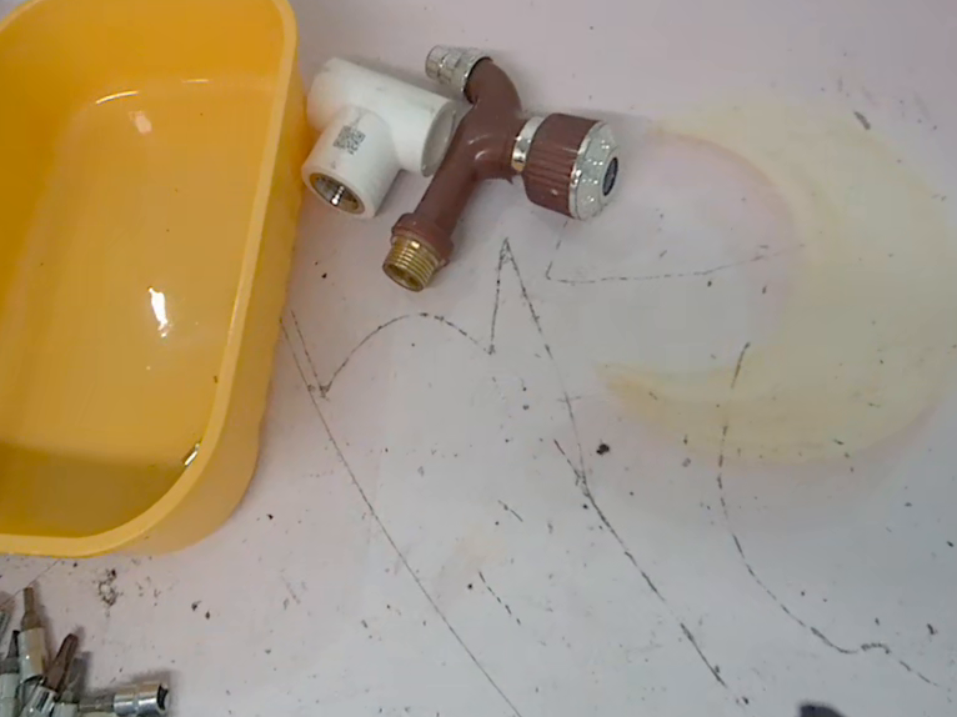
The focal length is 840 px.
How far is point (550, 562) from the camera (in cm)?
30.5
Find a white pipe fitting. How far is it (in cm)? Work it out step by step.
Pixel: (382, 121)
Endpoints: (343, 210), (394, 78)
Apparent size = √((394 - 343)² + (210 - 78)²) = 142 px
Physical size ≈ 5.8 cm
Distance from the camera = focal length × physical size / apparent size = 840 × 5.8 / 142 = 34.3 cm
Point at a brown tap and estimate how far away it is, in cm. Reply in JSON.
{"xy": [557, 153], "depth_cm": 33.5}
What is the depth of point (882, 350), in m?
0.31
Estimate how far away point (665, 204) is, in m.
0.36
